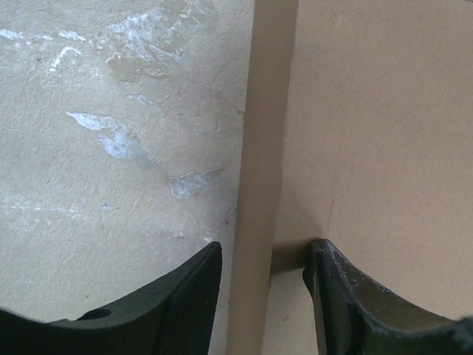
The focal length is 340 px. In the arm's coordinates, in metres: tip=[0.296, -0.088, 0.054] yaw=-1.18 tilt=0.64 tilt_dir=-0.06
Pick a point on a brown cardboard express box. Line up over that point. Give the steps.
Brown cardboard express box: at (426, 102)
Going straight down, the gripper lands at: (269, 244)
Error right in the picture ≈ 0.066 m
Error up in the picture ≈ 0.060 m
Picture right, in the arm's axes = (cos(yaw), sin(yaw)) = (cos(-1.18), sin(-1.18)) = (0.381, -0.925)
Picture up, in the arm's axes = (-sin(yaw), cos(yaw)) = (0.925, 0.381)
Move = error right × picture right + error up × picture up = 0.066 × (0.381, -0.925) + 0.060 × (0.925, 0.381) = (0.081, -0.038) m
Goal = tip + move = (0.296, -0.088) + (0.081, -0.038) = (0.377, -0.126) m
Distance to move = √(0.081² + (-0.038)²) = 0.089 m
Lined up already (within 0.02 m)? 0.089 ≥ 0.02, so no
